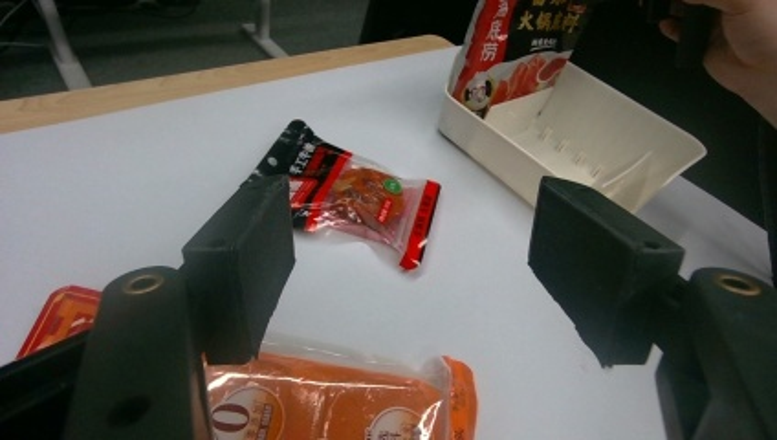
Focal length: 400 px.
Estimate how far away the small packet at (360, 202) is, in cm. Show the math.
Physical span ≈ 15.2 cm
Opposite edges: (265, 158), (428, 233)
Apparent span = √((428 − 265)² + (233 − 158)²) = 179 px
Distance = focal length × physical span ÷ apparent span = 400 × 15.2 ÷ 179 = 34.0 cm
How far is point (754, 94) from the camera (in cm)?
35.2
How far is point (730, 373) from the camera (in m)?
0.05
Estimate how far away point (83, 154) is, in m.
0.32
